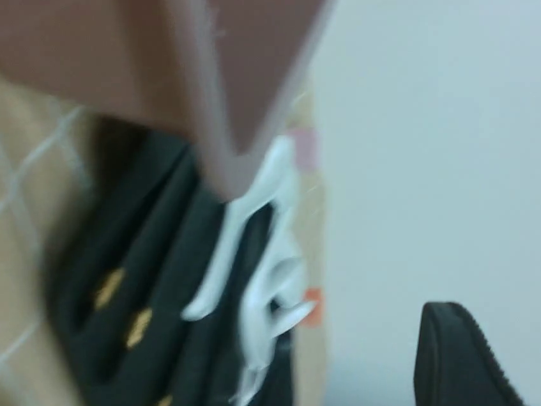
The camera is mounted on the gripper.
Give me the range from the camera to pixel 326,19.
332 millimeters
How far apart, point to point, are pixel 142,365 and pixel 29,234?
115 millimeters
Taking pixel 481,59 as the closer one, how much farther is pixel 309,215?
134 millimeters
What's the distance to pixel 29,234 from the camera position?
242 millimeters
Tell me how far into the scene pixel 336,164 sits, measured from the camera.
719 millimeters
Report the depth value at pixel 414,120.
653 millimeters
